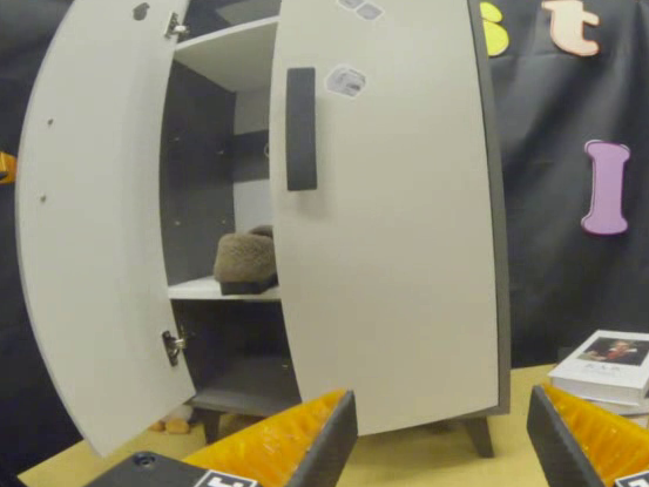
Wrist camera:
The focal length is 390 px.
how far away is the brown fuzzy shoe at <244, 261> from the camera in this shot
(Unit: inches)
Somewhere near 18.3 inches.

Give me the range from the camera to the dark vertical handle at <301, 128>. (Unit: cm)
Roughly 38.0 centimeters from the viewpoint.

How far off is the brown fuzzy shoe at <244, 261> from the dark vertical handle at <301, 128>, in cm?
Straight line: 19.4 centimeters.

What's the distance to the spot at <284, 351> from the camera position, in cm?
I'd estimate 73.2 centimeters.

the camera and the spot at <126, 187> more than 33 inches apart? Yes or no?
no

